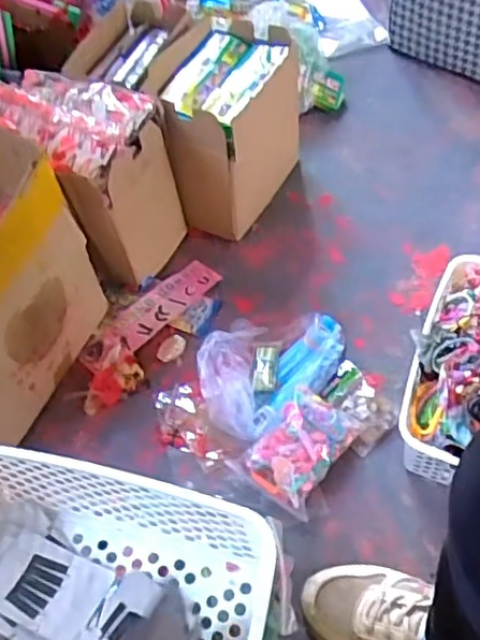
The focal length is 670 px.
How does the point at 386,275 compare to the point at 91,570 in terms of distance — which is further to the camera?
the point at 386,275

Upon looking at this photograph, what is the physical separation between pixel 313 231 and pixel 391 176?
0.587 feet

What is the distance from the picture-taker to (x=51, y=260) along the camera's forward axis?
0.813 meters

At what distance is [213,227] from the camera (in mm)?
1062

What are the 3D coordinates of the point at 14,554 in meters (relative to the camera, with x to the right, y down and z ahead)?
(-0.176, 0.184, 0.528)

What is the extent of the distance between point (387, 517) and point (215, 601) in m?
0.313

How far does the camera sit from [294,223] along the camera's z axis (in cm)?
107.3

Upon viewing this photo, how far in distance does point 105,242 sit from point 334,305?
1.099ft

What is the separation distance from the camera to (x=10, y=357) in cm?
77.3

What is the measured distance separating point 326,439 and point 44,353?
0.359 metres

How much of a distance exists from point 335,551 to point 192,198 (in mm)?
555

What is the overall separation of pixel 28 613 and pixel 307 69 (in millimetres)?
1026

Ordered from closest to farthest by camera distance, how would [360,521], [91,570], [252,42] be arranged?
[91,570] → [360,521] → [252,42]

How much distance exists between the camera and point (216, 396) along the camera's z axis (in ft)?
2.724

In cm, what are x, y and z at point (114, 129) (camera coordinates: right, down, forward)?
(-16.0, -24.3, 85.6)

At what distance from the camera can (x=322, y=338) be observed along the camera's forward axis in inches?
35.47

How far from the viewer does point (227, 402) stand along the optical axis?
826 millimetres

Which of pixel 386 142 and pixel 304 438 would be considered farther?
pixel 386 142

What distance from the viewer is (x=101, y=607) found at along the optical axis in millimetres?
500

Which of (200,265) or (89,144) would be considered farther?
(200,265)

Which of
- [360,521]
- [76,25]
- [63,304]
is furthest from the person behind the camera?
[76,25]

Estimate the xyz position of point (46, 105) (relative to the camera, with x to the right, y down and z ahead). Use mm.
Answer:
(-260, -289, 907)

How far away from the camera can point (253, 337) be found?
0.912 meters
